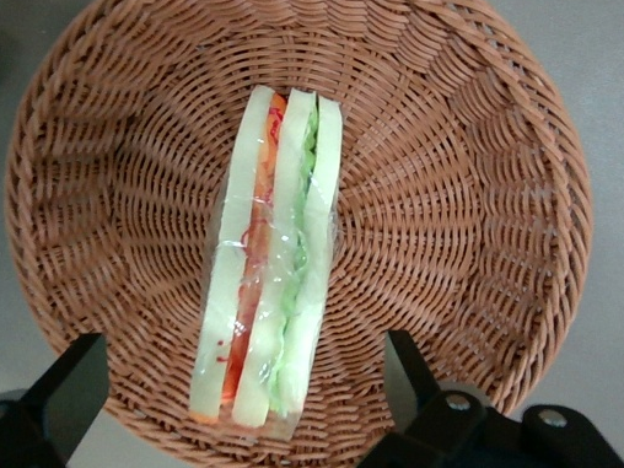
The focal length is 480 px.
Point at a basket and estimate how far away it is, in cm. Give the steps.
Pixel: (464, 210)
Endpoints: (23, 290), (562, 105)
Size in the image = sqrt((562 - 23)^2 + (290 - 105)^2) = 570 px
Real size: about 29.1 cm
Depth = focal length * real size / size in the image = 480 * 29.1 / 570 = 24.5 cm
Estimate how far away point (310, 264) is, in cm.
20.1
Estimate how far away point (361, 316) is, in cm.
29.3
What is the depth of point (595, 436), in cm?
9.4
